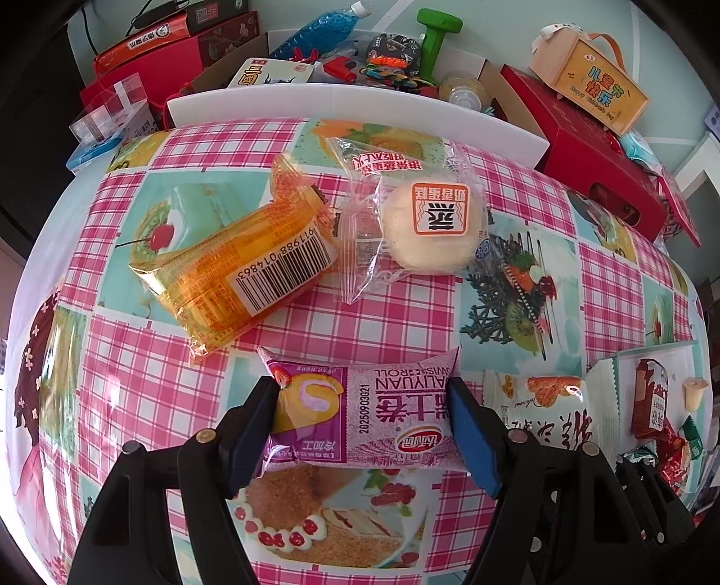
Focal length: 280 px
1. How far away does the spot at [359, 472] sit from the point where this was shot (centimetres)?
12.6
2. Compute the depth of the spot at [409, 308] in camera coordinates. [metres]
0.158
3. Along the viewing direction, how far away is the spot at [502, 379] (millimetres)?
150
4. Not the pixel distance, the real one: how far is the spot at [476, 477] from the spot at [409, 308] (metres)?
0.102
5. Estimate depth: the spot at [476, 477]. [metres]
0.074
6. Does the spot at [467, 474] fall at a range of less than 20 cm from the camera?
yes
